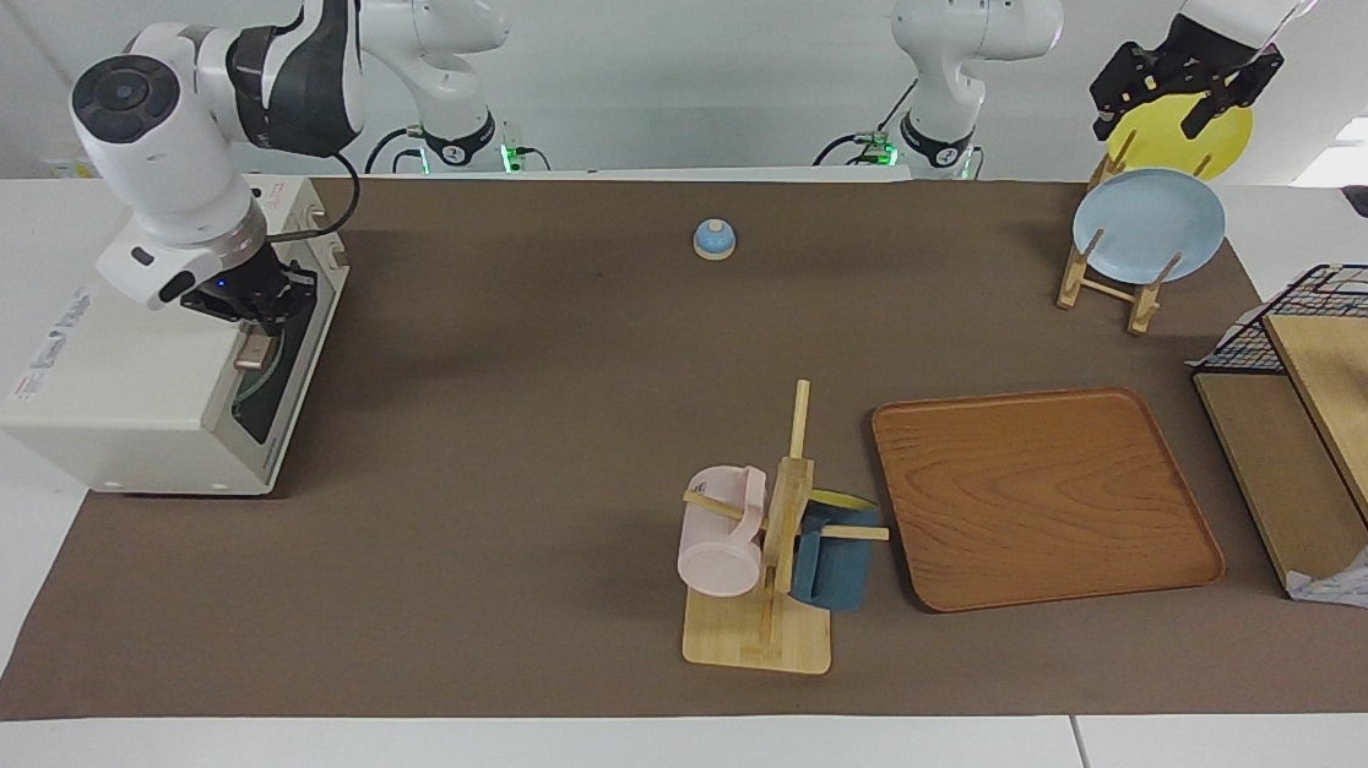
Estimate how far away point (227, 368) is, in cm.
79.6
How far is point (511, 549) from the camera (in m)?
0.884
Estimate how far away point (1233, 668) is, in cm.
82.2
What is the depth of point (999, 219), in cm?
120.4
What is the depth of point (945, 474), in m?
0.941
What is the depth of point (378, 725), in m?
0.774
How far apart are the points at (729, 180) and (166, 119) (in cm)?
84.0
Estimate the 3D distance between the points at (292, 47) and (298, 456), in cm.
53.6
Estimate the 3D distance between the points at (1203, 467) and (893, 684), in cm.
50.7
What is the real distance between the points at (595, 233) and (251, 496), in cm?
58.0
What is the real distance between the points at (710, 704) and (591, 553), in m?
0.212
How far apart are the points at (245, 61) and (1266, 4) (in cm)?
77.6
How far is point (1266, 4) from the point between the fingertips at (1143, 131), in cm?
20.6
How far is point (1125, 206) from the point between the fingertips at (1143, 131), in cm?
35.0
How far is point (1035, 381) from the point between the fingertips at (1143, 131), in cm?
38.5
